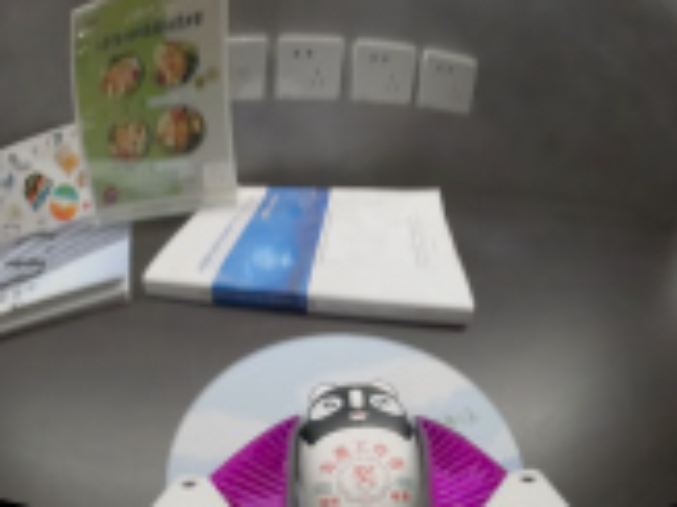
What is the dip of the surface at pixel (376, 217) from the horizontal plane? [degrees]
4°.

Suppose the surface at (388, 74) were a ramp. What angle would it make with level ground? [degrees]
89°.

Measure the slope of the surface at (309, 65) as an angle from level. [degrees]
90°.

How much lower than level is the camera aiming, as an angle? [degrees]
30°.

